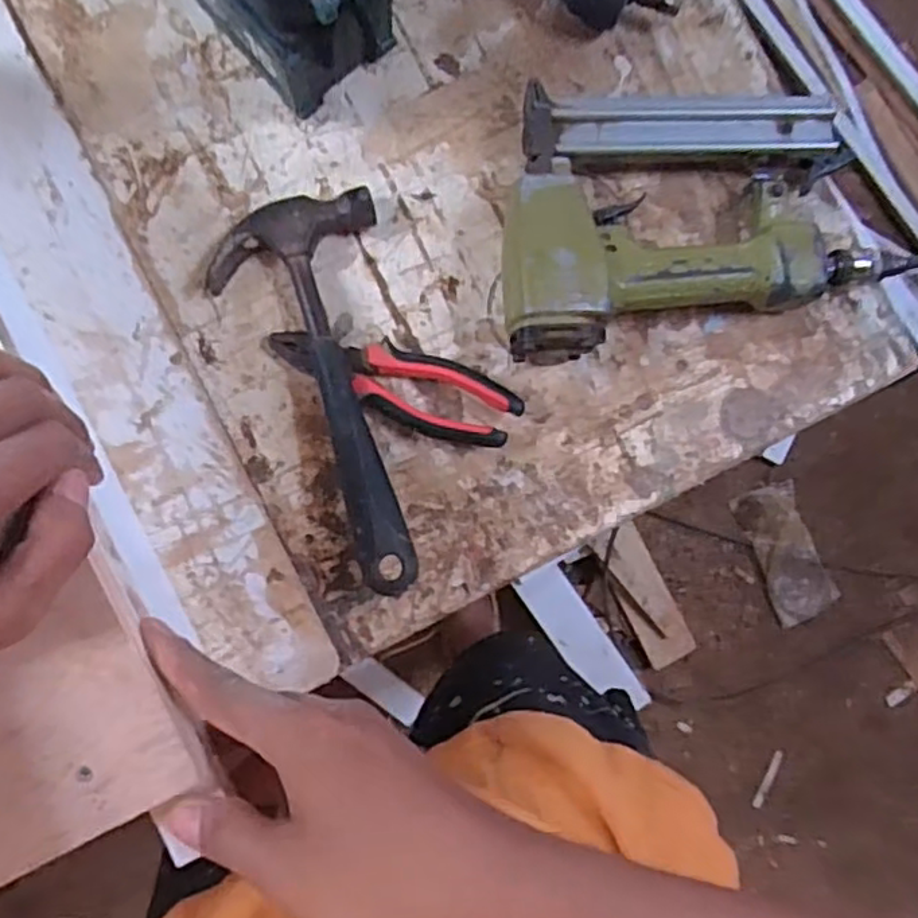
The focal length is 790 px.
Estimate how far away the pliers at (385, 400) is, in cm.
50.1
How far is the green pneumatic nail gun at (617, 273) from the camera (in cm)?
50.5
